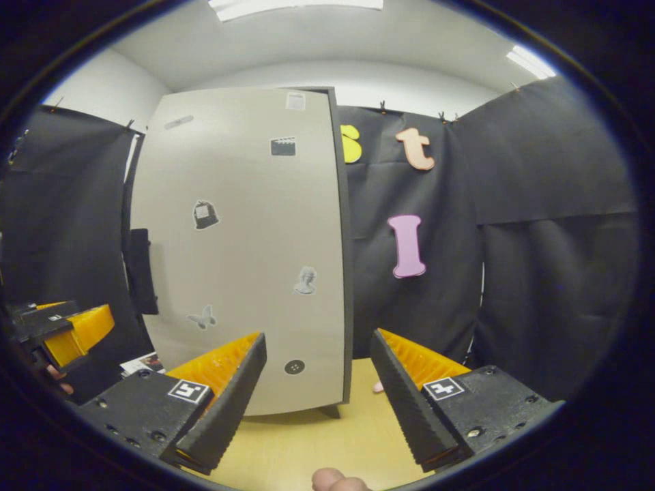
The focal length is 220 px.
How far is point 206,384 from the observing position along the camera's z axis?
0.230 ft

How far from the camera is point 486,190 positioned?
0.786 metres

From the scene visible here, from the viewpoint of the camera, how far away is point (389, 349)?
11.4 cm

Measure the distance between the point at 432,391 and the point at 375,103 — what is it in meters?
1.290

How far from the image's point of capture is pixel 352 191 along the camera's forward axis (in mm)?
851

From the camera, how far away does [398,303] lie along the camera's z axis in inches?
32.32

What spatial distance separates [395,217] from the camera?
83.5 centimetres

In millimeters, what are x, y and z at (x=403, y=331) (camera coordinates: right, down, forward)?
(329, 408, 824)

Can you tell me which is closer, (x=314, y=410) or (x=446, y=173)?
(x=314, y=410)

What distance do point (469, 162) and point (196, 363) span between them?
48.39 inches

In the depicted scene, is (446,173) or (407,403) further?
(446,173)

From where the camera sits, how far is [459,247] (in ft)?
2.773

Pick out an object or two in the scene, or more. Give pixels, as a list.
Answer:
- book (144, 363)
- door (243, 239)

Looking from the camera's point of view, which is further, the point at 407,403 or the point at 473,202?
the point at 473,202

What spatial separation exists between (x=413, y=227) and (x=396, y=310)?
1.267ft

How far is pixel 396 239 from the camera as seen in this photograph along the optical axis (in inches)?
32.64

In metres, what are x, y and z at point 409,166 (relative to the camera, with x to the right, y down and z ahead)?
(0.368, -0.401, 0.870)

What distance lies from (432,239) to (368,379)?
669 mm
